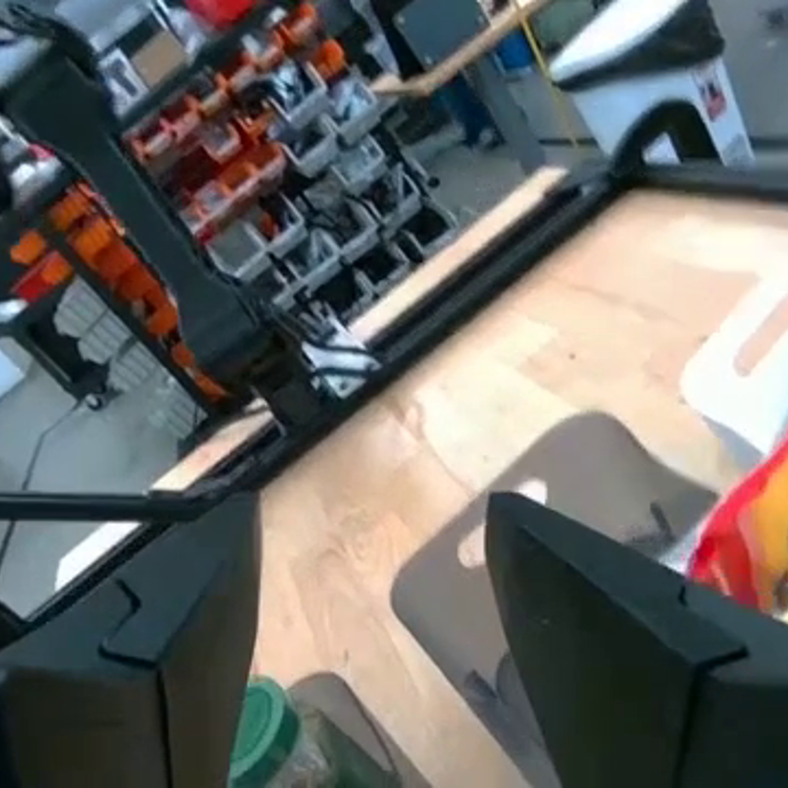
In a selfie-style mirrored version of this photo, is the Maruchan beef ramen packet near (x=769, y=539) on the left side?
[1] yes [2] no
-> 1
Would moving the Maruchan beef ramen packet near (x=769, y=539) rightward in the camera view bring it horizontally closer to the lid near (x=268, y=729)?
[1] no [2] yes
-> 1
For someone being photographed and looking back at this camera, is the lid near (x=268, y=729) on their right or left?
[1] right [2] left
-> 1
